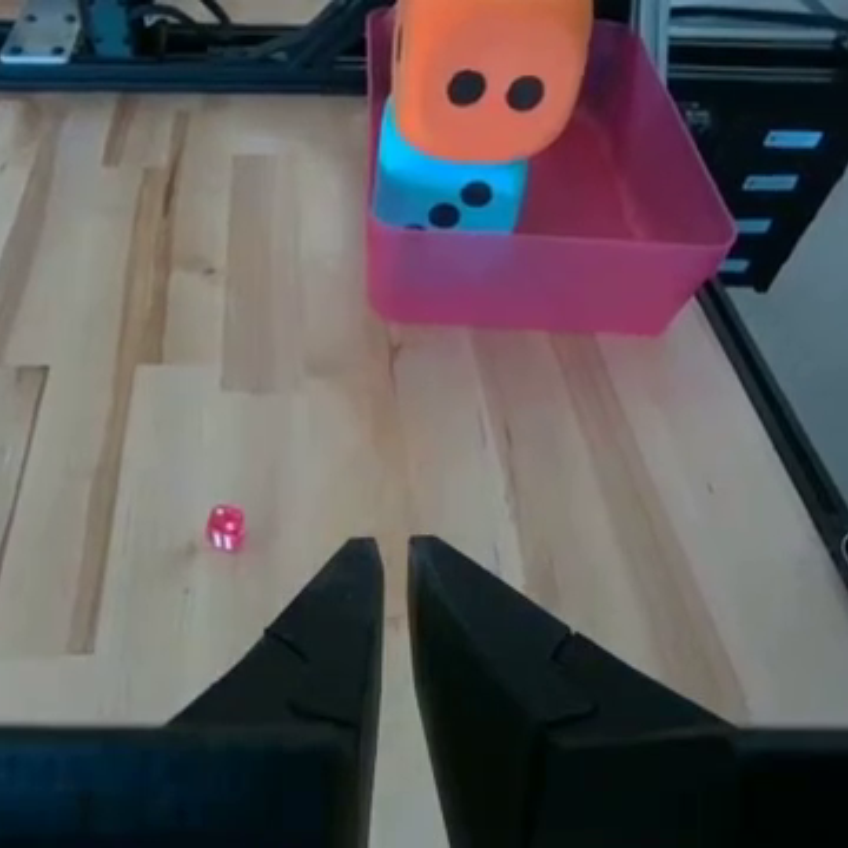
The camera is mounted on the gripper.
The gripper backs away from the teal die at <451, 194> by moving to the left.
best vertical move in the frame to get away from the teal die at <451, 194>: down
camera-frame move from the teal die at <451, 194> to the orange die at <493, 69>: 0.9 cm to the right, 3.7 cm up and 5.8 cm back
